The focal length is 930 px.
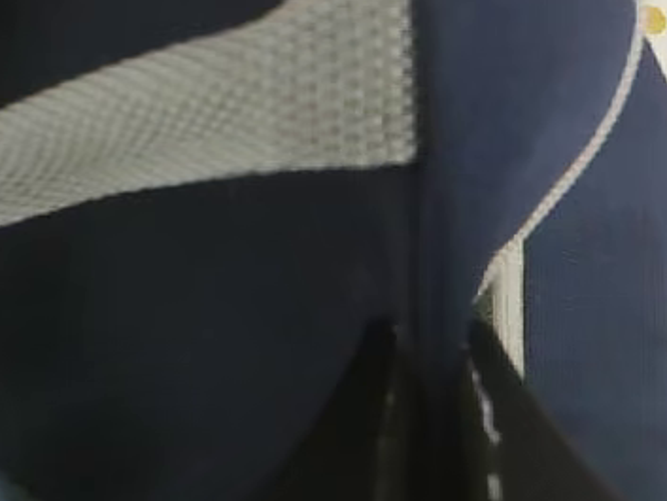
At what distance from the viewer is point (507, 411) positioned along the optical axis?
0.307 ft

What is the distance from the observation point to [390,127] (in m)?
0.092

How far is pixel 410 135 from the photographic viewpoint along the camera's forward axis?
9.3 centimetres

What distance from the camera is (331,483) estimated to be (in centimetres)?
8.3

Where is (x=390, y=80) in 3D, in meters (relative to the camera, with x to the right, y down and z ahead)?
(0.006, -0.017, 0.090)

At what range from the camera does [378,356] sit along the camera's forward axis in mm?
107

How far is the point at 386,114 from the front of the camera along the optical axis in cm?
9.2

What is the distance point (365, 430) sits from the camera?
0.091 m

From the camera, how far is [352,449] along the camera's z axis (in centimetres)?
8.9

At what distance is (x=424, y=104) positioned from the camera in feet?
0.300
